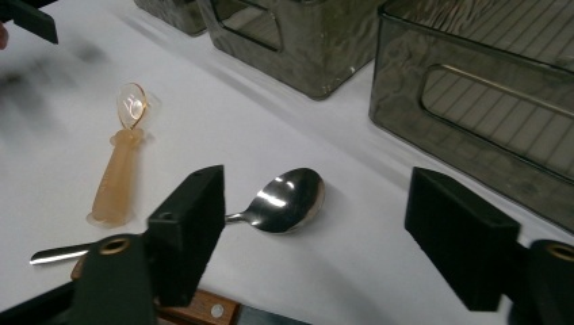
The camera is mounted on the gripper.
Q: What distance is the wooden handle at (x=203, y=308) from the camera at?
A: Approximately 5.5 in.
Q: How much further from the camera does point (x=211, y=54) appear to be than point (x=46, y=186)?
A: Approximately 2.8 in.
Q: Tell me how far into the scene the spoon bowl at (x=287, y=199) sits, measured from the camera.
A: Approximately 6.3 in.
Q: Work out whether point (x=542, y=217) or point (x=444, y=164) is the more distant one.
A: Point (x=444, y=164).
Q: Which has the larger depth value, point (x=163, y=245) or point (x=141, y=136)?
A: Point (x=141, y=136).
